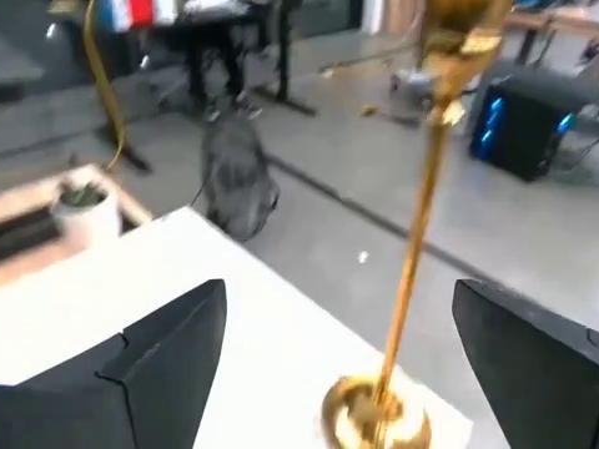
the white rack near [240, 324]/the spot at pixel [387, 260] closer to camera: white rack near [240, 324]
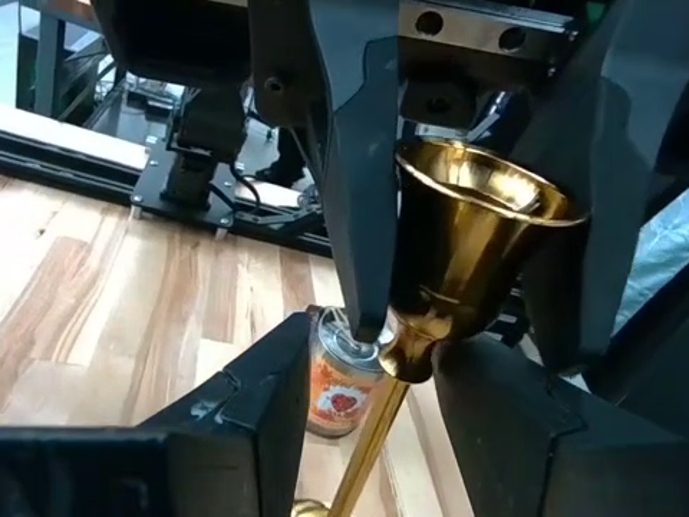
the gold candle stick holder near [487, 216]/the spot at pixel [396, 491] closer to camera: gold candle stick holder near [487, 216]
